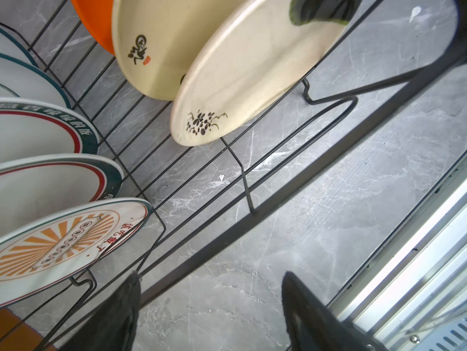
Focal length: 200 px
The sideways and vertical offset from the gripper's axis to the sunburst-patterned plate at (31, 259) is 16 centimetres to the left and 6 centimetres down.
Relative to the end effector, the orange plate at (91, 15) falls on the left.
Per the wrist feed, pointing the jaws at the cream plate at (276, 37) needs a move up.
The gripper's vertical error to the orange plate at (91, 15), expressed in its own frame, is 12 centimetres up.
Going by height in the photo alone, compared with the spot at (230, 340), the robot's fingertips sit higher.
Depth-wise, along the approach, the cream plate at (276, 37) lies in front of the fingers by 8 centimetres.
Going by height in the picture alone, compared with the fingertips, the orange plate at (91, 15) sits higher.
